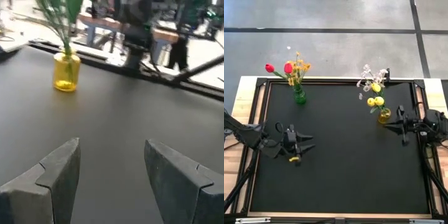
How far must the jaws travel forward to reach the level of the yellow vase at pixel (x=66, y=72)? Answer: approximately 38.4 cm
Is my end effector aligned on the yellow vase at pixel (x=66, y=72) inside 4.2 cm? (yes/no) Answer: no
